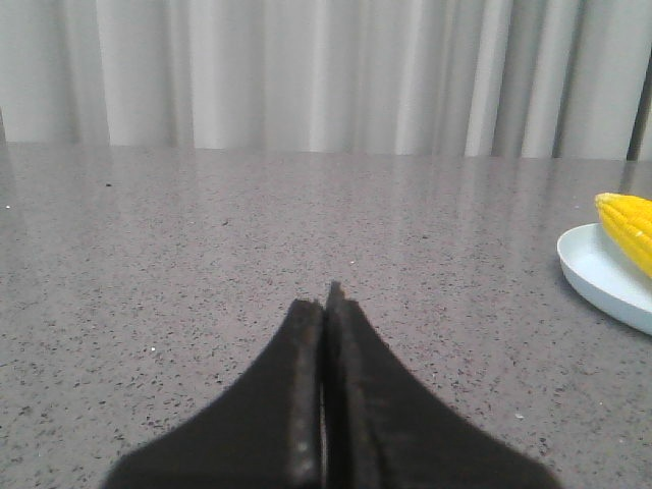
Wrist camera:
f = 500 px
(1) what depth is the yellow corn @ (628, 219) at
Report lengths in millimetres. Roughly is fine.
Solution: 379 millimetres
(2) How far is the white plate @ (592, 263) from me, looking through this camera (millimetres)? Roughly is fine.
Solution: 390 millimetres
